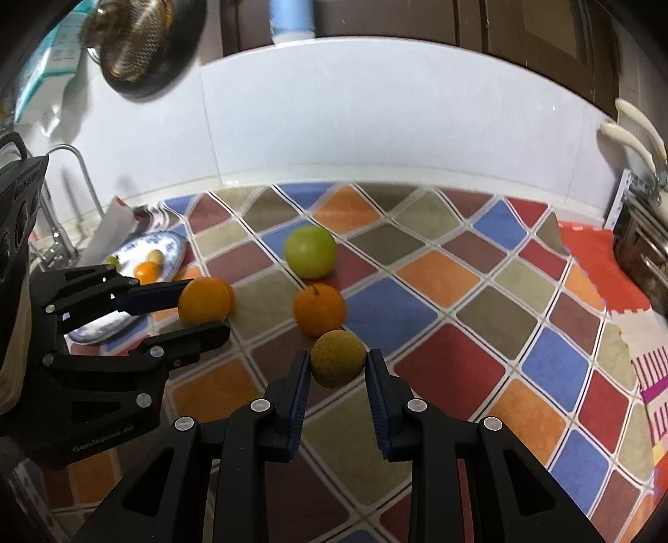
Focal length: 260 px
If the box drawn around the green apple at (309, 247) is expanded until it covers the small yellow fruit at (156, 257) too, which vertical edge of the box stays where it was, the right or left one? right
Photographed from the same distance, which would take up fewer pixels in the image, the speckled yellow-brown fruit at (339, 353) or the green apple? the speckled yellow-brown fruit
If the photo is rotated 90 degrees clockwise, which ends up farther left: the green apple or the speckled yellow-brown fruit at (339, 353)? the speckled yellow-brown fruit
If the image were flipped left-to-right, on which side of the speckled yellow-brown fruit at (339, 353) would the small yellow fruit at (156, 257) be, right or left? right
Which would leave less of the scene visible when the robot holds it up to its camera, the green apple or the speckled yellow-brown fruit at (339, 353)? the green apple
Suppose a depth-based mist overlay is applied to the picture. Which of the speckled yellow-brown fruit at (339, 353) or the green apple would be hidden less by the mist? the speckled yellow-brown fruit
